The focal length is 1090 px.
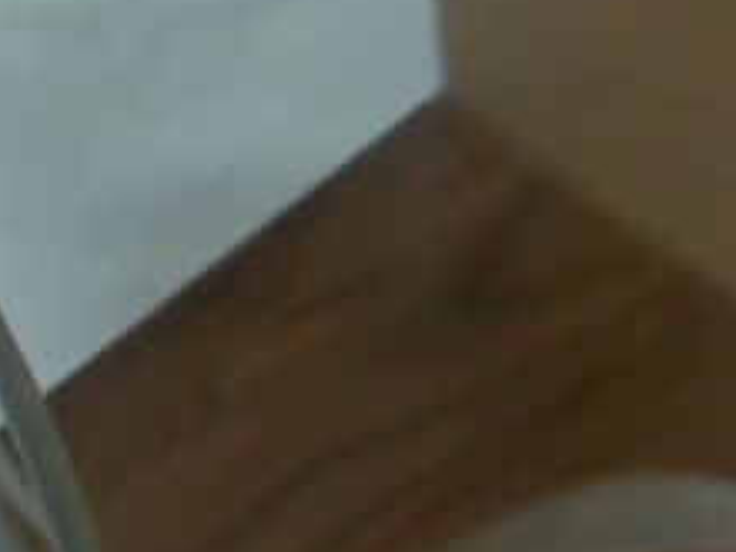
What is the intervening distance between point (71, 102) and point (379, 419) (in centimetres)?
18.0

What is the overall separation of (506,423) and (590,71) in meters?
0.14

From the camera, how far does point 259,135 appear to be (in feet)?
1.59

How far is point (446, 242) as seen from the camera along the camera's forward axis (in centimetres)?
50.8

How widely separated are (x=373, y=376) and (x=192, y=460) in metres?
0.08

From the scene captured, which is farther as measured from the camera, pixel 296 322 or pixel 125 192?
pixel 296 322

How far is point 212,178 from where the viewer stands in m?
0.48

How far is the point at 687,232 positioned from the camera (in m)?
0.47

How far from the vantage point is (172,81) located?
0.43m

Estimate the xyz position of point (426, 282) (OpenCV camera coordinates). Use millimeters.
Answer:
(23, 3, 497)

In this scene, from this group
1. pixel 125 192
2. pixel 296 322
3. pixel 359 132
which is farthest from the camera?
pixel 359 132

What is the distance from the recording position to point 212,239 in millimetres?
503

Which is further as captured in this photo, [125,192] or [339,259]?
[339,259]

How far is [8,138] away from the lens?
1.251ft

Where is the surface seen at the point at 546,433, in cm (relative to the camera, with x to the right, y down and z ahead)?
(6.6, 6.2, 45.3)

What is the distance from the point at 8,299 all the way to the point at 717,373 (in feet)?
0.92

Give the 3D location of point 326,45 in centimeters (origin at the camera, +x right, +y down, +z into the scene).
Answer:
(-2.0, -9.9, 47.8)

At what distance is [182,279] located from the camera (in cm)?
50.5

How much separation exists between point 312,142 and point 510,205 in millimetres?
92

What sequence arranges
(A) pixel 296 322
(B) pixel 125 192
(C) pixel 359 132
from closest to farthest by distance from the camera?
(B) pixel 125 192, (A) pixel 296 322, (C) pixel 359 132

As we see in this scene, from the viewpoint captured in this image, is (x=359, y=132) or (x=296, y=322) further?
(x=359, y=132)

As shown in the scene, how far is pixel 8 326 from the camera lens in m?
0.44

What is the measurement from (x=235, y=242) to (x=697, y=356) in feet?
0.65
